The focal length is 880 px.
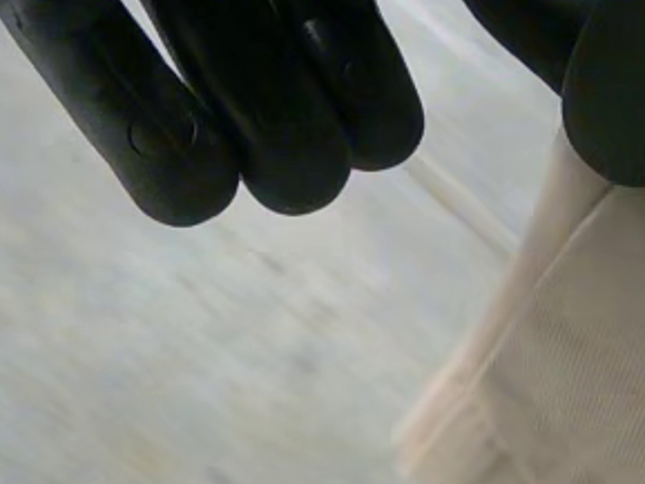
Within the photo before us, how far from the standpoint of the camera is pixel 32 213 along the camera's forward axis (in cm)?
72.6

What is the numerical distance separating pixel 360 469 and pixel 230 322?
144mm

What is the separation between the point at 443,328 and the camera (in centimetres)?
62.6

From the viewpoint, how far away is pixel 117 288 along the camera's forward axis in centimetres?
68.8

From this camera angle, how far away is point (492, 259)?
63.8 cm

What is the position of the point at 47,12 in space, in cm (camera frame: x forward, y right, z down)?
(11.9, -3.6, -3.1)

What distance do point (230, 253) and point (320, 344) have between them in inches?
4.00

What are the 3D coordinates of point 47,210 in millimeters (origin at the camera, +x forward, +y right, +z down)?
(724, -220, -26)

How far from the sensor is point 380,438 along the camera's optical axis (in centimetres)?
60.8

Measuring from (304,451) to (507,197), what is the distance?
9.40 inches

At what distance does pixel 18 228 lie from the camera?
72.4cm

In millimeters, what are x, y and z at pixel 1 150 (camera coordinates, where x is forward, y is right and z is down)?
(751, -267, -77)

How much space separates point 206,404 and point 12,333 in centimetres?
16.6

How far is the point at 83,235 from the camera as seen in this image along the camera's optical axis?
2.328 ft

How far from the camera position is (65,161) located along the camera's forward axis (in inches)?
28.96

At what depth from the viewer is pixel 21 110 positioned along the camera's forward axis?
2.496 ft

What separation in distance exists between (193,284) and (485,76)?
28.3cm
